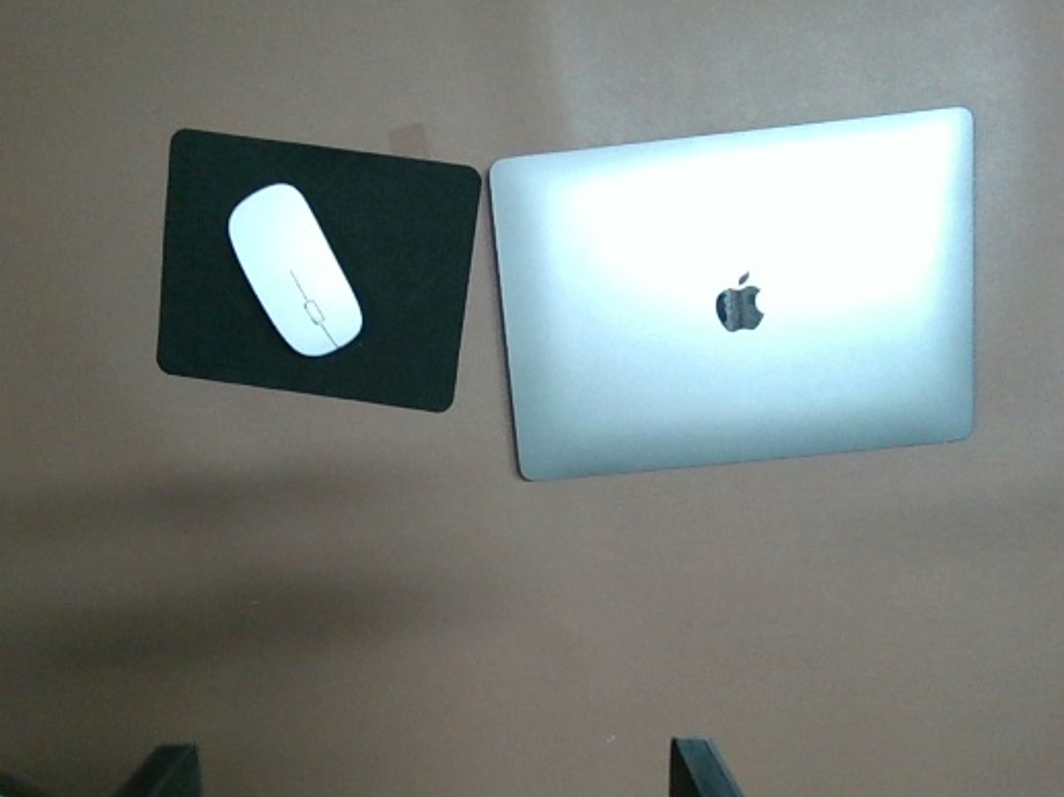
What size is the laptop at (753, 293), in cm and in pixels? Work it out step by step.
True size ≈ 30.4 cm
Endpoints: (505, 319), (972, 272)
Size in pixels = √((972 - 505)² + (319 - 272)²) = 469 px
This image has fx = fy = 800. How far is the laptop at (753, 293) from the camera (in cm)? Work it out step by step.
Distance from the camera = focal length · true size / size in pixels = 800 · 30.4 / 469 = 51.9 cm
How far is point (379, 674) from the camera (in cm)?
58.2
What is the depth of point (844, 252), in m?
0.512
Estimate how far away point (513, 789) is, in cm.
59.5
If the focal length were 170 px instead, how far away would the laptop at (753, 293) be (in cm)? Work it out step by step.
Distance from the camera = focal length · true size / size in pixels = 170 · 30.4 / 469 = 11.0 cm
